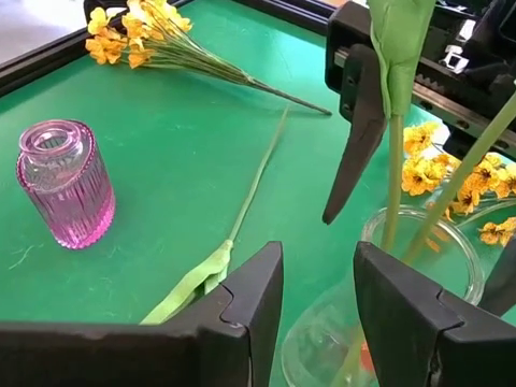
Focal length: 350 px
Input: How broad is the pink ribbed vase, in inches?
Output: 2.0 in
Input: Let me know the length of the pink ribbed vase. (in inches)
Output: 3.7 in
